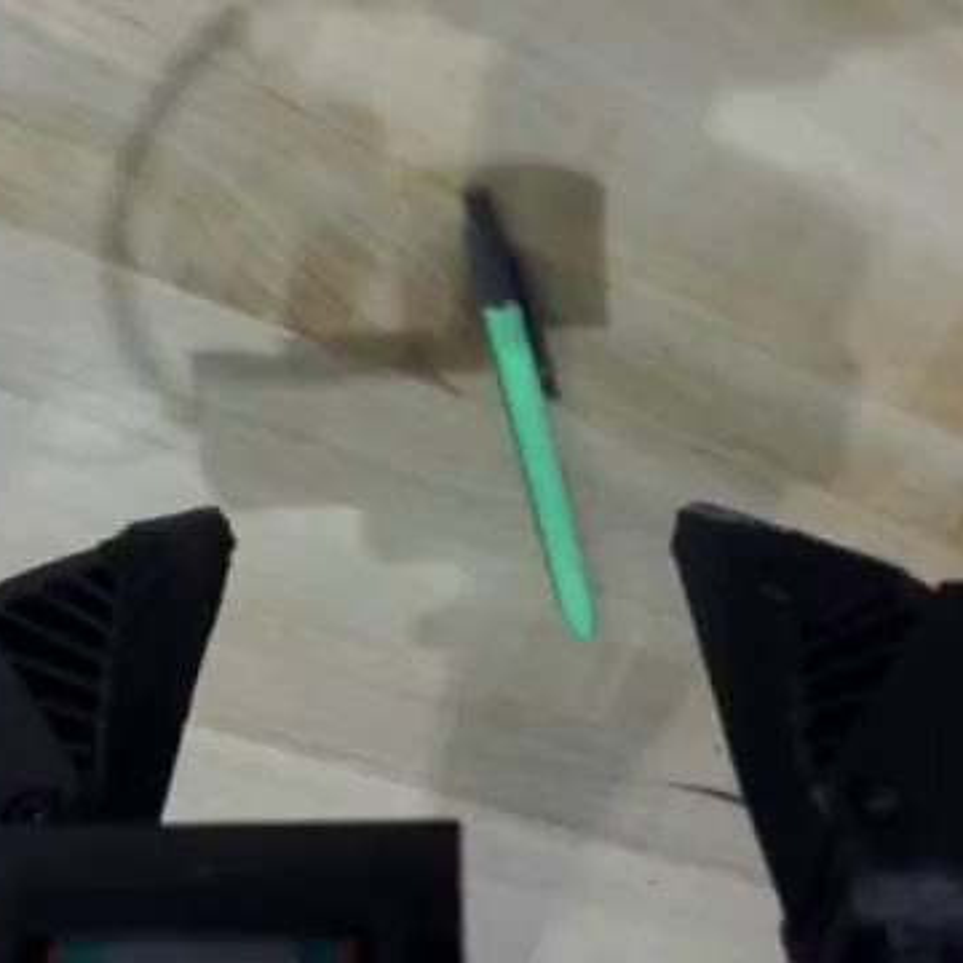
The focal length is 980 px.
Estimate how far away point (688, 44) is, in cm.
25.4
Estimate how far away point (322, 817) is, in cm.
34.0
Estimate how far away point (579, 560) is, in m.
0.299
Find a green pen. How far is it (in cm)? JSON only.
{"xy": [496, 276], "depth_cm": 26.4}
